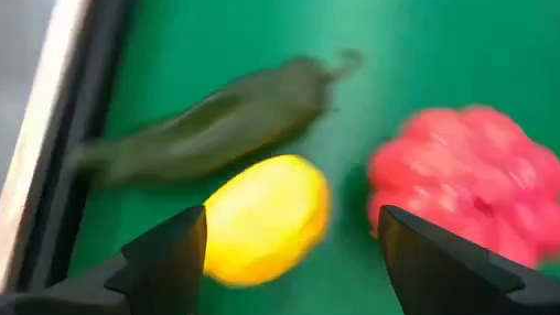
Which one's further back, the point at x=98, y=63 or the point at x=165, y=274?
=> the point at x=98, y=63
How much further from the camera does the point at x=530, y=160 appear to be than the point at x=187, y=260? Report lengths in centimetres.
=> 6.0 cm
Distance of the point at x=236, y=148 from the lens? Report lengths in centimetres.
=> 15.9 cm
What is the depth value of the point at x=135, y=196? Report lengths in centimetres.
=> 18.1 cm
